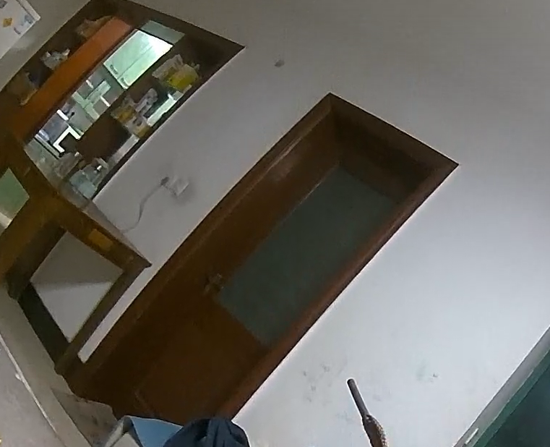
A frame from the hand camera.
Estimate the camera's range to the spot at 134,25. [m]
4.36
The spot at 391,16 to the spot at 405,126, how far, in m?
0.83
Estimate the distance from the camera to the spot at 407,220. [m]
2.30
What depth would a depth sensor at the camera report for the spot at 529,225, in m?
2.08
